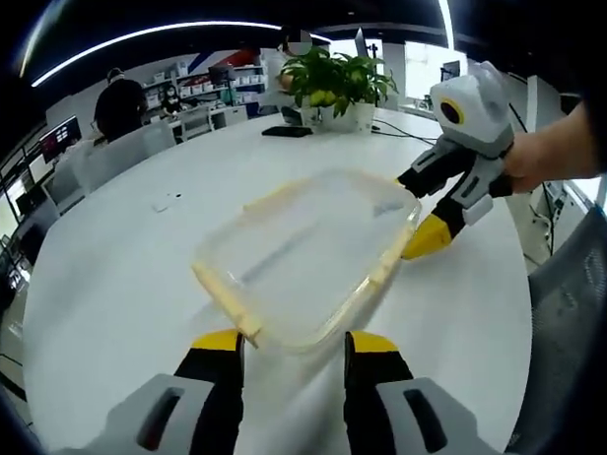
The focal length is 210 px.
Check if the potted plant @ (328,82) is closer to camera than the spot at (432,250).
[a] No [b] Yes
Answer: a
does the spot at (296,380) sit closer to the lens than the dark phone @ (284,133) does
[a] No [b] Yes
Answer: b
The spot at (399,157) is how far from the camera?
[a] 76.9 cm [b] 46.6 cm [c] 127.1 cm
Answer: b
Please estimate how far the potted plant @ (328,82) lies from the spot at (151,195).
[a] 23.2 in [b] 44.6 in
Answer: a
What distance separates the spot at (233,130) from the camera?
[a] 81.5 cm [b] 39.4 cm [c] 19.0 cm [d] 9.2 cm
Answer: a
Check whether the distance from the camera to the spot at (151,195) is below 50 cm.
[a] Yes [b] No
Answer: a
